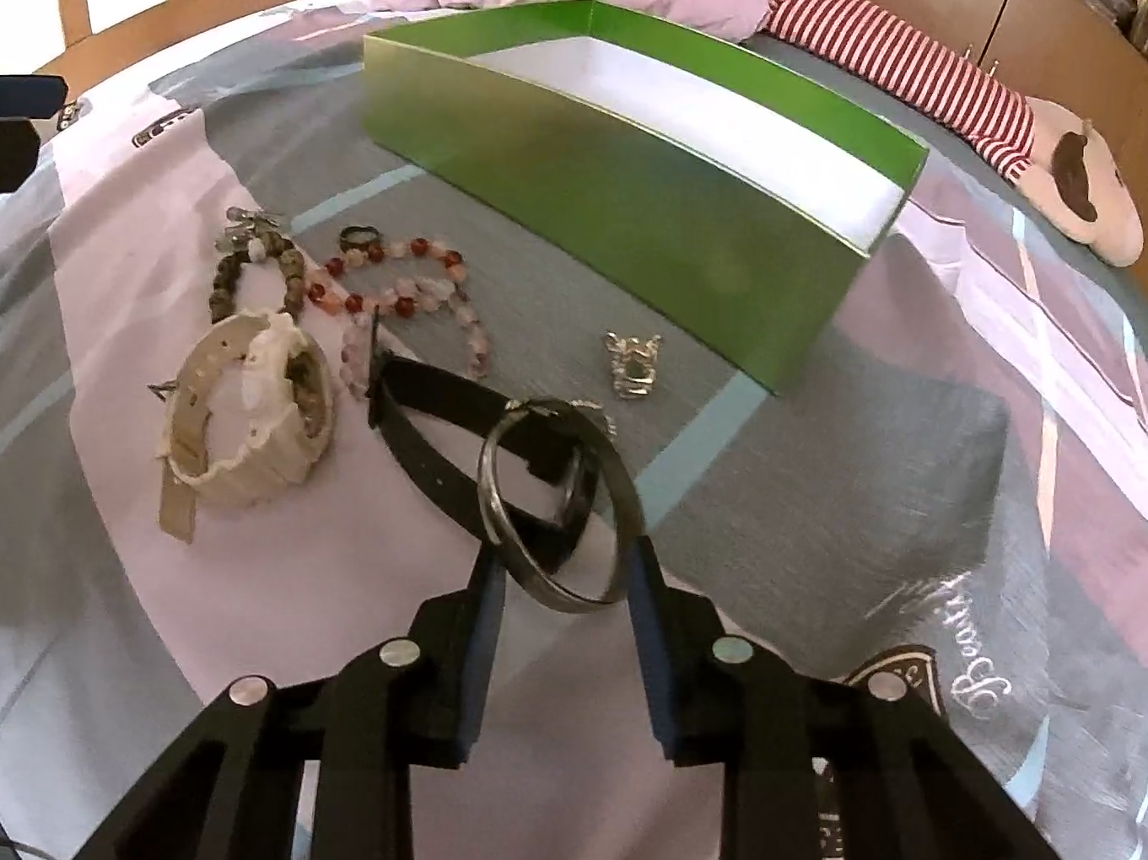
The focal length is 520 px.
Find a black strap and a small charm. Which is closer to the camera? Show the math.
Black strap: pixel (405, 385), depth ≈ 15.7 cm
Small charm: pixel (634, 358), depth ≈ 17.9 cm
Compare the depths: 15.7 < 17.9
Closer: black strap
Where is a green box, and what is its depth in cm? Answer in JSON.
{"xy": [751, 267], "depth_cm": 16.2}
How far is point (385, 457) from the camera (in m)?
0.154
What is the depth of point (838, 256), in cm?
13.7
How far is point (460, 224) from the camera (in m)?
0.224
